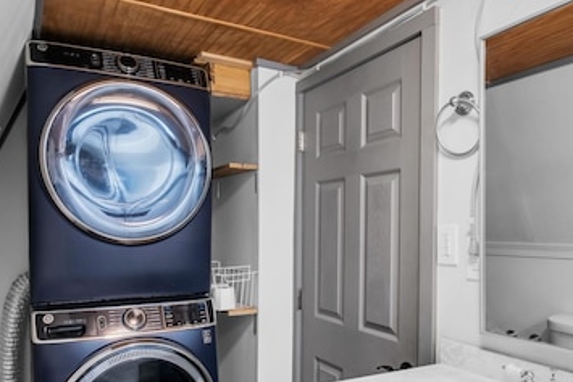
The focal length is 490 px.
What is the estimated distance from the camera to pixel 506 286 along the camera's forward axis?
1.55 meters

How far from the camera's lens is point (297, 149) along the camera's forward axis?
2512 mm

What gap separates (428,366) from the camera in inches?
65.7

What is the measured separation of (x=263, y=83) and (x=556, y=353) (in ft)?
5.67

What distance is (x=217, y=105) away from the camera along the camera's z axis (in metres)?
2.66

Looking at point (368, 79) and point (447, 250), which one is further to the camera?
point (368, 79)

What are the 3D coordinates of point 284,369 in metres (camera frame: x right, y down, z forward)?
(-0.01, 0.92, 2.44)

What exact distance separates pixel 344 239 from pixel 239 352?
0.89m

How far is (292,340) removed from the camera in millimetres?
2473

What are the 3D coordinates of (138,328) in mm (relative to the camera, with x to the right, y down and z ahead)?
(-602, 558, 1929)

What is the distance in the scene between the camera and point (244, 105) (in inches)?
102

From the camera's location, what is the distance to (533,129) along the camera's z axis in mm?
1551

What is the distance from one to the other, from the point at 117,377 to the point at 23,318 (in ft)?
2.53

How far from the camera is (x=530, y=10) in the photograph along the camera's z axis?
152 centimetres

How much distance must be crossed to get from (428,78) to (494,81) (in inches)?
9.8

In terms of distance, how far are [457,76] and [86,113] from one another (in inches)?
55.4

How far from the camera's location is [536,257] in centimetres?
150

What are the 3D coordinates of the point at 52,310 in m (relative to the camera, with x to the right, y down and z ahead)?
(-0.90, 0.46, 1.83)

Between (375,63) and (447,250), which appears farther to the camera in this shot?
(375,63)

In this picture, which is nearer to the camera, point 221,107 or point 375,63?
point 375,63

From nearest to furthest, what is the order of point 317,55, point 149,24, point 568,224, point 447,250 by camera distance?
point 568,224
point 447,250
point 149,24
point 317,55

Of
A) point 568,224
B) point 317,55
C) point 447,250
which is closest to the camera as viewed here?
point 568,224

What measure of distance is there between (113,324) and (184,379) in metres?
0.39
